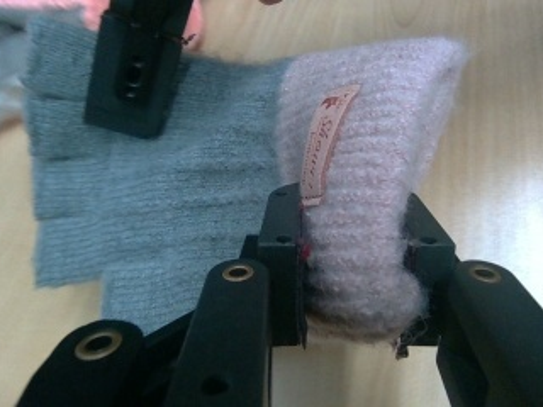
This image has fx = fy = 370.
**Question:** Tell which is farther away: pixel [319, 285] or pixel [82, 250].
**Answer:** pixel [82, 250]

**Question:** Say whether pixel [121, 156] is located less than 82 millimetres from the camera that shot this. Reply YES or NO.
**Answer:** NO.

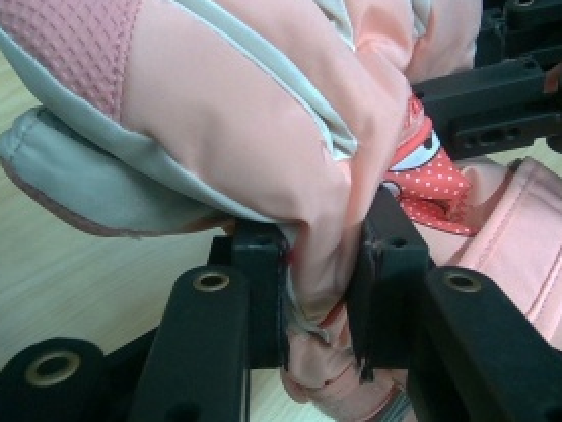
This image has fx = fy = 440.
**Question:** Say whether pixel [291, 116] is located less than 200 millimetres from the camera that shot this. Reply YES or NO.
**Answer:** YES.

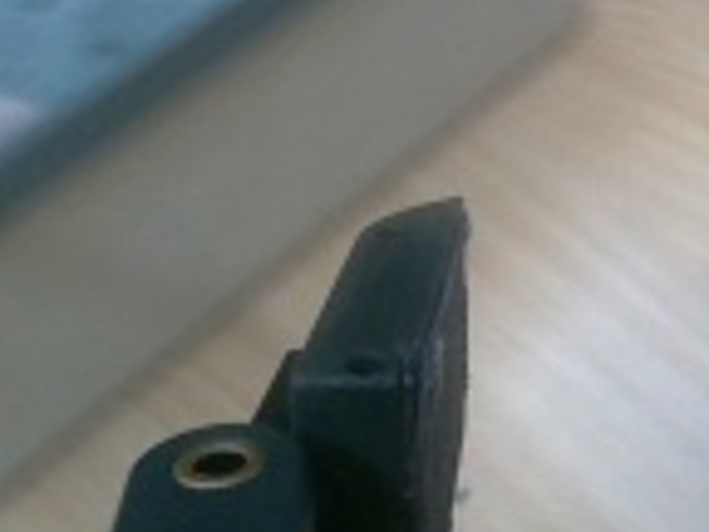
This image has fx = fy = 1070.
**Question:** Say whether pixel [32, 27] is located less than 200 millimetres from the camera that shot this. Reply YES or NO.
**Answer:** NO.

